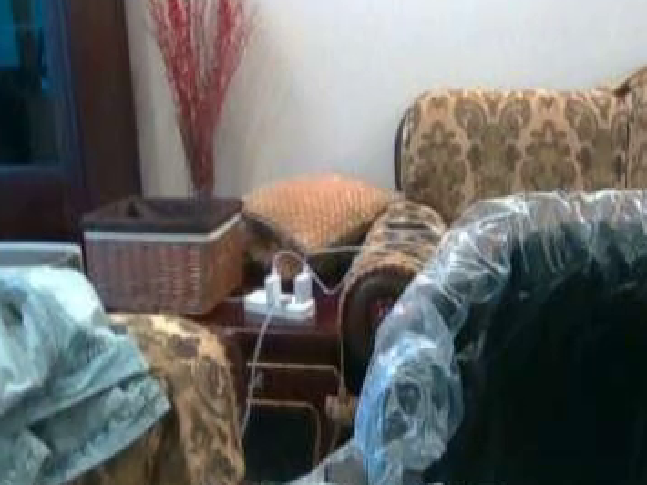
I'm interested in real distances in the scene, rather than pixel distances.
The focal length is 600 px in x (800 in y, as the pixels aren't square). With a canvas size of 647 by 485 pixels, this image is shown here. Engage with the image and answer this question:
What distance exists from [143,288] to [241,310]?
298mm

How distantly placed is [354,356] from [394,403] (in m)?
1.418

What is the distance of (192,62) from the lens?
2.272 meters

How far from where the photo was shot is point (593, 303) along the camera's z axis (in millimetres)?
252

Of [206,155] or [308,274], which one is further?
[206,155]

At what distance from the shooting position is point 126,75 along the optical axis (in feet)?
8.076

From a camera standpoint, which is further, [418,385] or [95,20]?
[95,20]

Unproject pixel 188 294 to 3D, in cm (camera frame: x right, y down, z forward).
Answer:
(-39.8, 11.4, 175.8)

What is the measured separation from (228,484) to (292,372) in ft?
2.159

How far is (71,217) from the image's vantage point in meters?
2.232

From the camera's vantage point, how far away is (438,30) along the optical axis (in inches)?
89.26

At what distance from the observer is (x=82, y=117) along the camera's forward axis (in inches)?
87.04

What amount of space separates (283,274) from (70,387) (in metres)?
0.840

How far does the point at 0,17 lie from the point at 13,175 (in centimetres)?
42.5

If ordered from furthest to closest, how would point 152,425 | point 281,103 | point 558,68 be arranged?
point 281,103 → point 558,68 → point 152,425

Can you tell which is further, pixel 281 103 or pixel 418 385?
pixel 281 103

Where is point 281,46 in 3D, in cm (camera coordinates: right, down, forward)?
(-16.5, -58.5, 238.8)

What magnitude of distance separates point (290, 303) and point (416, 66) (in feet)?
3.200

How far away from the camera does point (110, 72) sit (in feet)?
7.766

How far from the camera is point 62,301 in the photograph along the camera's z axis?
107.8cm

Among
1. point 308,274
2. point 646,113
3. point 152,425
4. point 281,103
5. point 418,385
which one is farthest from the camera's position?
point 281,103

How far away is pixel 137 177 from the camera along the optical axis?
8.395ft

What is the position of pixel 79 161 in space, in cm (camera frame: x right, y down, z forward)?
(-89.2, -22.3, 219.9)
